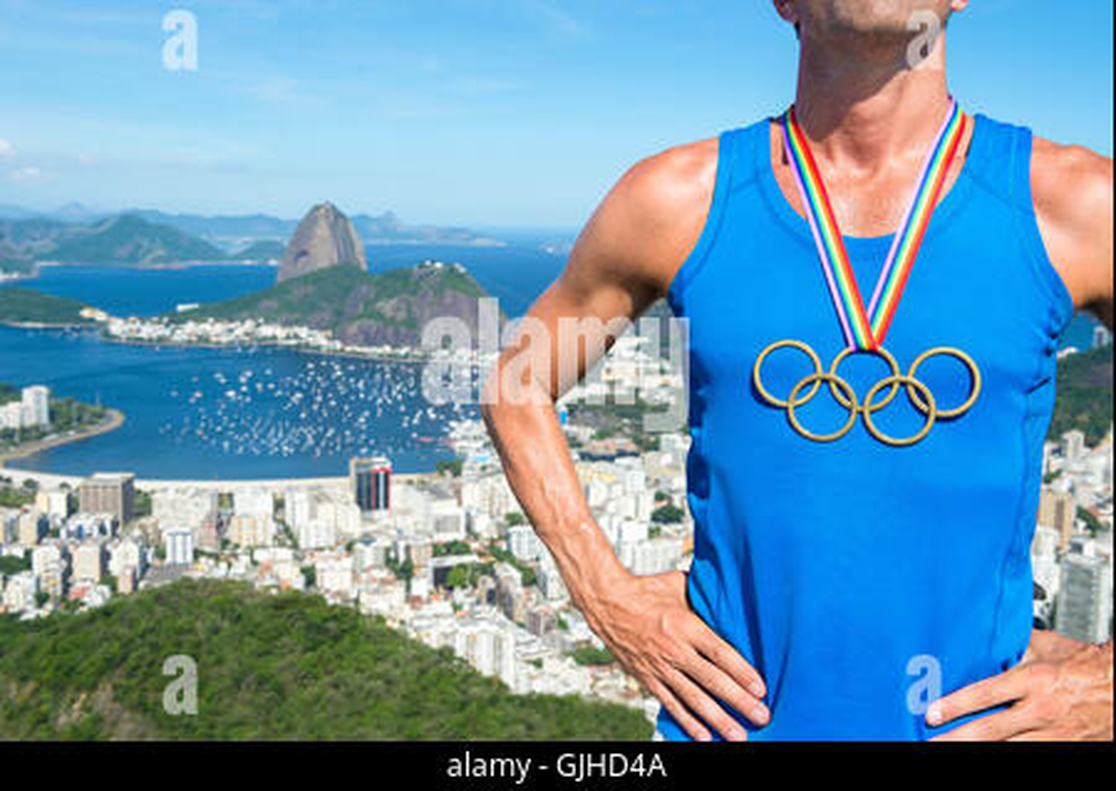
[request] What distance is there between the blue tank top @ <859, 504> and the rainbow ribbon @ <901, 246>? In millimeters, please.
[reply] 220 millimeters
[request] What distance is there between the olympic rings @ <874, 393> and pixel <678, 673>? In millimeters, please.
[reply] 327 millimeters
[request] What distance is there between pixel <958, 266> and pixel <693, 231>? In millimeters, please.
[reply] 239 millimeters
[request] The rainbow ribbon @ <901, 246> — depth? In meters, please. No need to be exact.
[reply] 1.29 meters
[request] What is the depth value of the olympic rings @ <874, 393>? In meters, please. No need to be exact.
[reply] 1.29 meters
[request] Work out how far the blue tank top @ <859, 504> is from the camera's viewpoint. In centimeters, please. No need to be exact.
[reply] 130 centimeters
